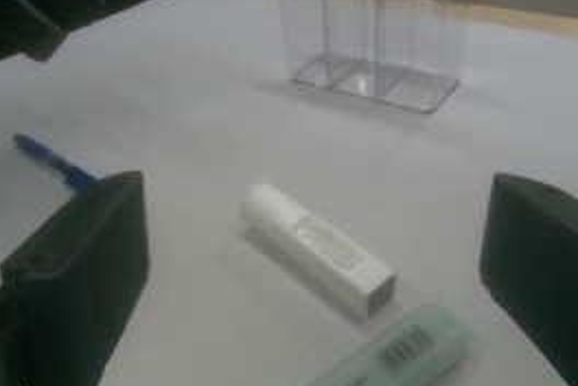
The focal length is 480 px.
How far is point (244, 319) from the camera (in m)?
0.220
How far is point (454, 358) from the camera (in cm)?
18.3
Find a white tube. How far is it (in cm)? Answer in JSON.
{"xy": [316, 246], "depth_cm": 22.2}
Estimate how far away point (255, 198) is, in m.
0.250
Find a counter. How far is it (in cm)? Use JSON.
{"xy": [576, 123], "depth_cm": 30.7}
